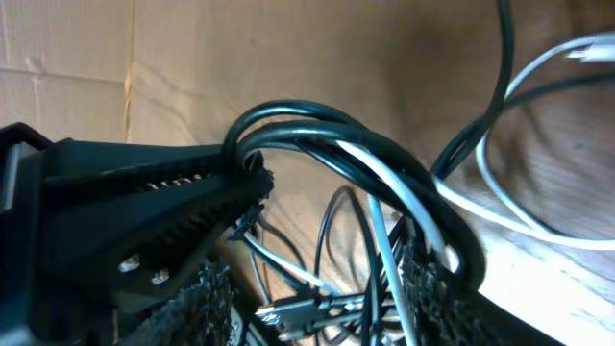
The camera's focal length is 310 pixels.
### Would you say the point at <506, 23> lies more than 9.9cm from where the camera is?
Yep.

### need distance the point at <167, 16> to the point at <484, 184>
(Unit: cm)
About 57.2cm.

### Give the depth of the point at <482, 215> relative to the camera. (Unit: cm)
About 18.0cm.

